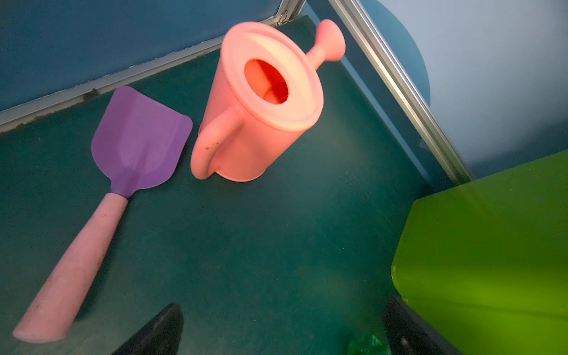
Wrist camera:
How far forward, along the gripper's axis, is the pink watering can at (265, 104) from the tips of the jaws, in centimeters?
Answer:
10.0 centimeters
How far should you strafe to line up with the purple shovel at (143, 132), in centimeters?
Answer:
left: 13.6 centimeters
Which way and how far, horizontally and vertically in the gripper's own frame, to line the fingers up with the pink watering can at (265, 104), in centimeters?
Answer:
left: 0.9 centimeters, then up: 7.6 centimeters
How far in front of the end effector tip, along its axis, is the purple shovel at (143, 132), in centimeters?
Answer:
14.5 centimeters
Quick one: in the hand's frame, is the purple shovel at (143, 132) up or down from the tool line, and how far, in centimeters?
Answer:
up: 4.9 centimeters
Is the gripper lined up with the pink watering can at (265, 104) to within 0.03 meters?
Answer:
no
